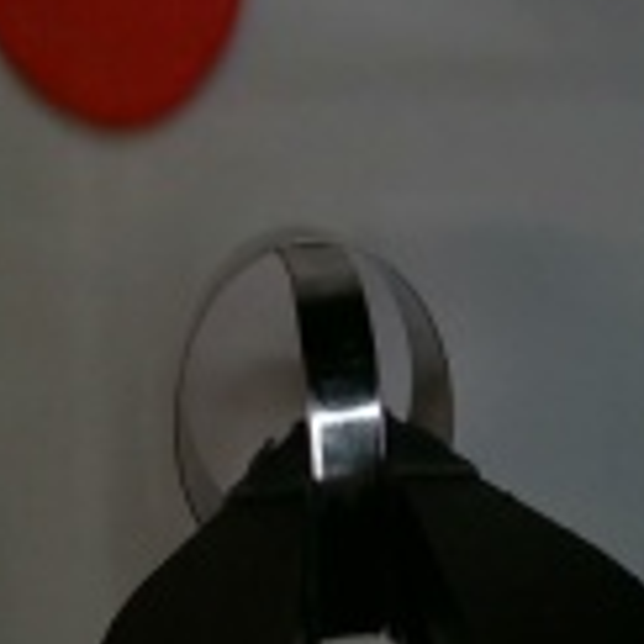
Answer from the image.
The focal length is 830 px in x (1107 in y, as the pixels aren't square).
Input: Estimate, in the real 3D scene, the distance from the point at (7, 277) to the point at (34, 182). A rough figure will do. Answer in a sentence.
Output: The real-world distance between the point at (7, 277) and the point at (34, 182) is approximately 0.02 m.
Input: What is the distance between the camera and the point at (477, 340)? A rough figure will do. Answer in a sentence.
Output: The camera is separated from the point at (477, 340) by 0.25 m.
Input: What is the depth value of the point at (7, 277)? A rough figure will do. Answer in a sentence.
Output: The z-distance from the camera to the point at (7, 277) is 0.25 m.
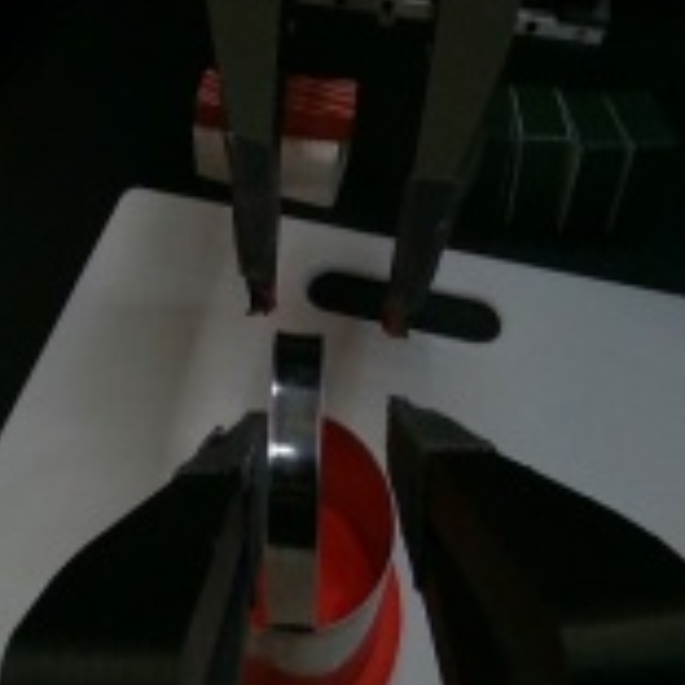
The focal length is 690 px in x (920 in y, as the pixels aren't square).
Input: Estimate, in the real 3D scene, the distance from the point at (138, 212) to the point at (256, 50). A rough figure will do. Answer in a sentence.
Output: The real-world distance between the point at (138, 212) and the point at (256, 50) is approximately 0.17 m.
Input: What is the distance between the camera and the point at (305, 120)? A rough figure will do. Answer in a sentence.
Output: The camera is separated from the point at (305, 120) by 0.34 m.
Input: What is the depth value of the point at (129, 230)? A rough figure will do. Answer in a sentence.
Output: The z-distance from the camera to the point at (129, 230) is 0.33 m.
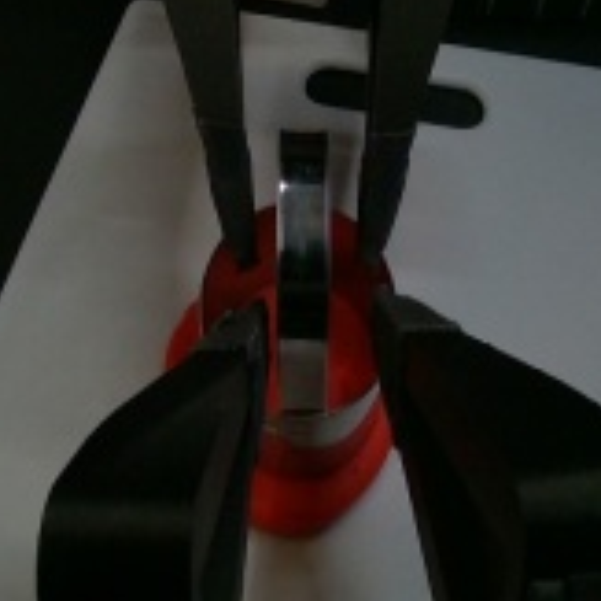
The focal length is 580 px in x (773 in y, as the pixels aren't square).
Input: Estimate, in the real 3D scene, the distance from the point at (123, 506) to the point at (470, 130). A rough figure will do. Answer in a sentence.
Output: The real-world distance between the point at (123, 506) and the point at (470, 130) is approximately 0.24 m.
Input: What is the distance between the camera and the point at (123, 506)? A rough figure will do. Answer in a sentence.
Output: The camera is separated from the point at (123, 506) by 0.07 m.
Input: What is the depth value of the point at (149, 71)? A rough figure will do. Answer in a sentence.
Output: The z-distance from the camera to the point at (149, 71) is 0.29 m.
